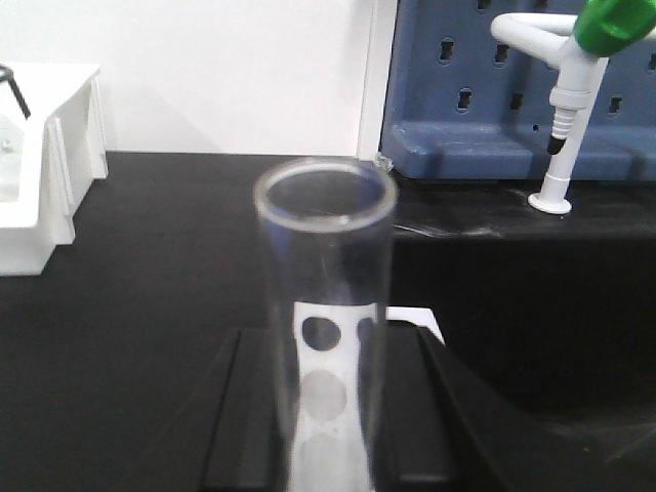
Of the surface at <231, 339> and the surface at <145, 113>, the one in front from the camera's view is the surface at <231, 339>.
From the camera's viewpoint, the farther of the surface at <73, 60> and the surface at <564, 445> is the surface at <73, 60>.
Of the surface at <137, 174> and the surface at <279, 350>, the more remote from the camera is the surface at <137, 174>.
The surface at <377, 152> lies at roughly 64 cm from the camera.
The distance of the surface at <137, 174> from the surface at <279, 350> is about 51 cm.
Measured in 3D, the distance from the surface at <377, 152> to the surface at <145, 113> is 28 cm.
